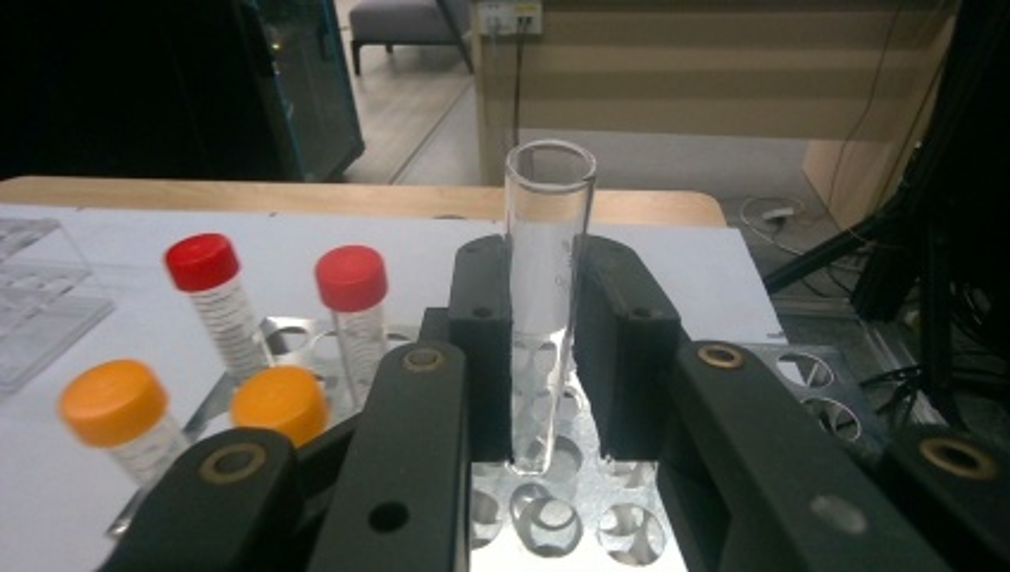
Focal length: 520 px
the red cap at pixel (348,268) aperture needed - 0.020 meters
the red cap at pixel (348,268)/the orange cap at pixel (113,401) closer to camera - the orange cap
